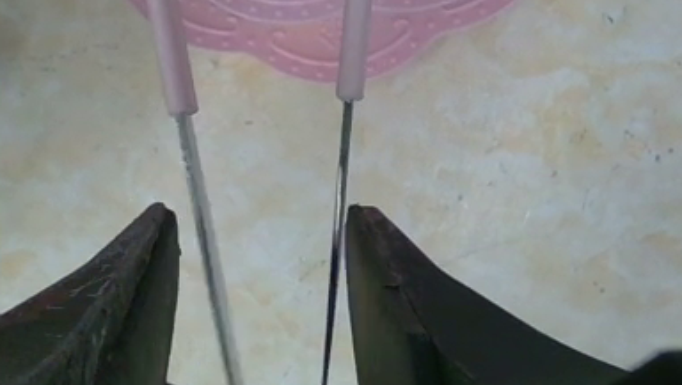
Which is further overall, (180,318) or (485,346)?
(180,318)

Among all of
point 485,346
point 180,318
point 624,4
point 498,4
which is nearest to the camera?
point 485,346

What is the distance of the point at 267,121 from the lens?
1.311 feet

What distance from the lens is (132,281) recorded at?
0.334 ft

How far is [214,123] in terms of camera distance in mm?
399

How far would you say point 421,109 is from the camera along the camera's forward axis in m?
0.40

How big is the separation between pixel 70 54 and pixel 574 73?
262 mm

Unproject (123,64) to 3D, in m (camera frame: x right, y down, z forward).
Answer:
(-0.114, -0.067, 0.390)

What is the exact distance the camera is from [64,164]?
1.311ft

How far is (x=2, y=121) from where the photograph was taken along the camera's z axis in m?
0.39

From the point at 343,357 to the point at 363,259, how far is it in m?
0.32

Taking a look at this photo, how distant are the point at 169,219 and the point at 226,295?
0.29m

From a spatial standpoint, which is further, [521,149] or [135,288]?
[521,149]

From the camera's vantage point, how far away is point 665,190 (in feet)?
1.36

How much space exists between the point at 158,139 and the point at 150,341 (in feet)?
0.99

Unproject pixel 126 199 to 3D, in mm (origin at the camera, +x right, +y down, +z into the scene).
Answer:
(-114, 4, 405)

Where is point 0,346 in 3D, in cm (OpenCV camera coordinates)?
(-3.6, 1.6, 8.1)

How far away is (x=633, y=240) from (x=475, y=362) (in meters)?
0.37

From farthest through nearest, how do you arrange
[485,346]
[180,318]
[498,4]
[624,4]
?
[180,318]
[624,4]
[498,4]
[485,346]

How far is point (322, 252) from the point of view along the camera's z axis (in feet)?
1.36

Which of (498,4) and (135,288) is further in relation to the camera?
(498,4)

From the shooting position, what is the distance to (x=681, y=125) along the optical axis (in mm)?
409

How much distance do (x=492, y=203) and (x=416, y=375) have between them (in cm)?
34.2
